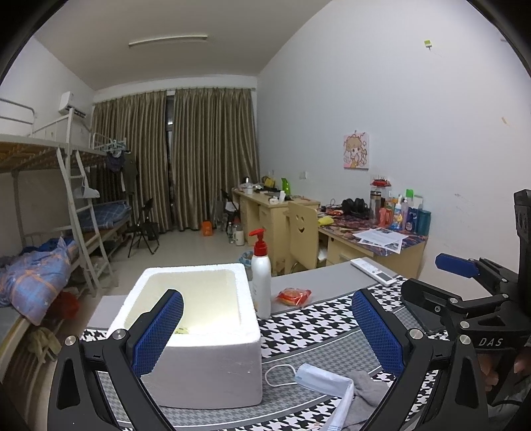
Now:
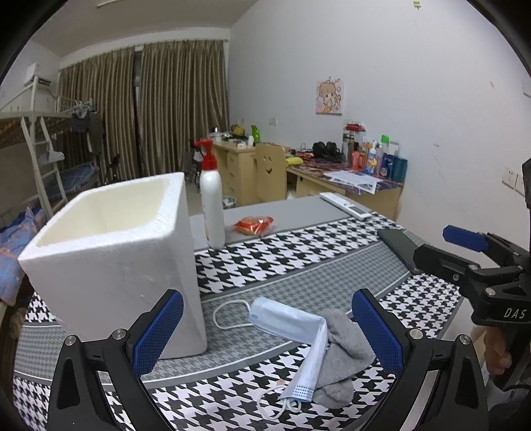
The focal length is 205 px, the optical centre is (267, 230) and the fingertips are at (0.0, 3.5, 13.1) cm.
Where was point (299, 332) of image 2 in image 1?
[332, 388]
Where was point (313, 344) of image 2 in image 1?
[342, 398]
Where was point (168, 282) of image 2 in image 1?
[251, 365]
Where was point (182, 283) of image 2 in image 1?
[259, 364]
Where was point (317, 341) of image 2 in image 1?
[345, 396]
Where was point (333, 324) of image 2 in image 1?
[358, 382]
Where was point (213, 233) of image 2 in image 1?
[261, 306]
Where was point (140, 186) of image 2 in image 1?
[207, 274]
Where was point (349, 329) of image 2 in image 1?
[371, 386]
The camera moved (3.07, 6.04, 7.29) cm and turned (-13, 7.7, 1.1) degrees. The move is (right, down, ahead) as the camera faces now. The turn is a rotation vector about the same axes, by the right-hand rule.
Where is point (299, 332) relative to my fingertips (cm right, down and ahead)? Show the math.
In image 1: (332, 388)
Lens distortion: too large to triangulate
Depth by eye ≈ 20.8 cm
Right of the camera ≈ 3.6 cm
Down from the camera ≈ 11.4 cm
Offset = (right, down, depth) - fingertips = (3.6, 11.4, 20.8) - (0.0, 3.5, 13.1) = (3.6, 7.9, 7.7) cm
Would the fingertips close on that exact spot? no
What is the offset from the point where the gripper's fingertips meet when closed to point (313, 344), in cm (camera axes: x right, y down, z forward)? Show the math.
In image 1: (342, 398)
Lens distortion: too large to triangulate
Depth by eye ≈ 17.2 cm
Right of the camera ≈ 4.4 cm
Down from the camera ≈ 11.0 cm
Offset = (right, down, depth) - fingertips = (4.4, 11.0, 17.2) - (0.0, 3.5, 13.1) = (4.4, 7.5, 4.1) cm
Would the fingertips close on that exact spot? no
